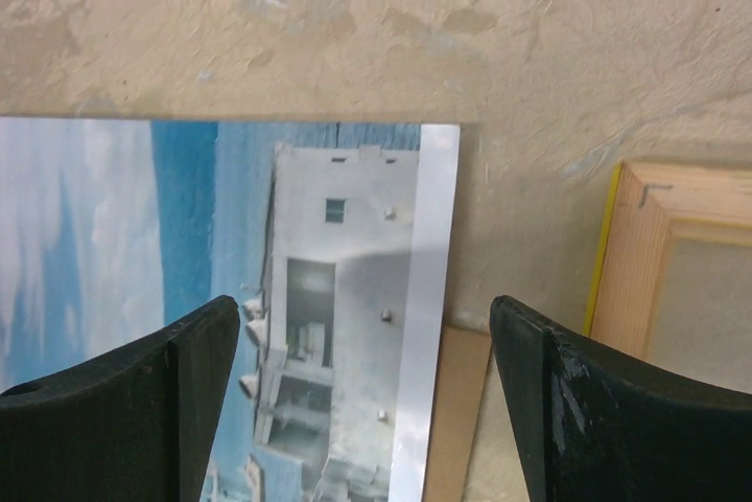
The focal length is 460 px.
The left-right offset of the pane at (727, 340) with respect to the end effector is 4 in to the right.
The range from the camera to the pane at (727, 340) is 6 in.
